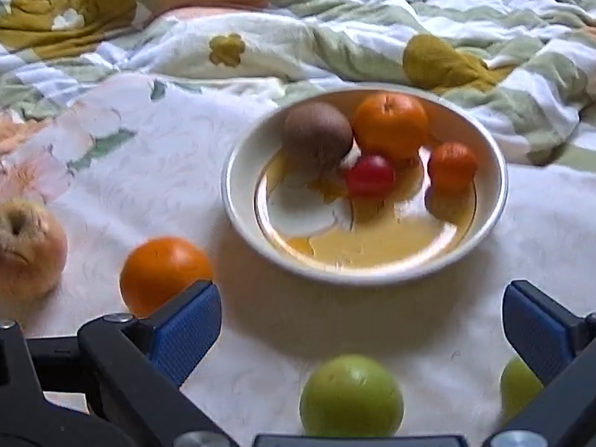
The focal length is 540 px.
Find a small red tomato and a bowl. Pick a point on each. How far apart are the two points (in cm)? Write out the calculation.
Small red tomato: pixel (372, 177), depth ≈ 37.6 cm
Bowl: pixel (260, 145), depth ≈ 40.6 cm
Offset across the image ≈ 8.7 cm
Depth offset = 40.6 - 37.6 = 3.0 cm
Total distance = sqrt(offset across the image^2 + depth offset^2) = sqrt(8.7^2 + 3.0^2) = 9.2 cm
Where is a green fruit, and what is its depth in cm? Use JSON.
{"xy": [352, 397], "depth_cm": 23.6}
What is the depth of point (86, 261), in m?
0.350
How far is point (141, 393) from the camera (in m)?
0.067
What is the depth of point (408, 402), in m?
0.276
